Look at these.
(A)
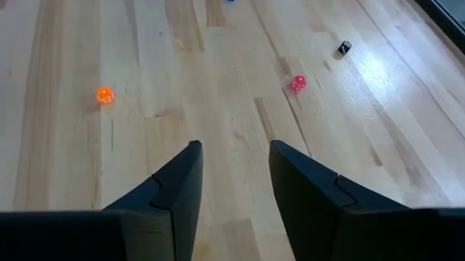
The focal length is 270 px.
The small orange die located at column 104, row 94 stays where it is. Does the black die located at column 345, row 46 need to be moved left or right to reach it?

left

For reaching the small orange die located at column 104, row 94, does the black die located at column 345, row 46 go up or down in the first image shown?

down

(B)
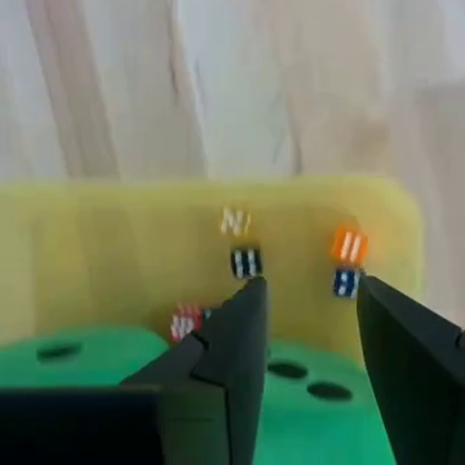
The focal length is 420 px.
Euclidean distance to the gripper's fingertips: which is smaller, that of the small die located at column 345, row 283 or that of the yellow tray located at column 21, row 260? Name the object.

the small die

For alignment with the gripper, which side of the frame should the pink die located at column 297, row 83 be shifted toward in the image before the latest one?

left

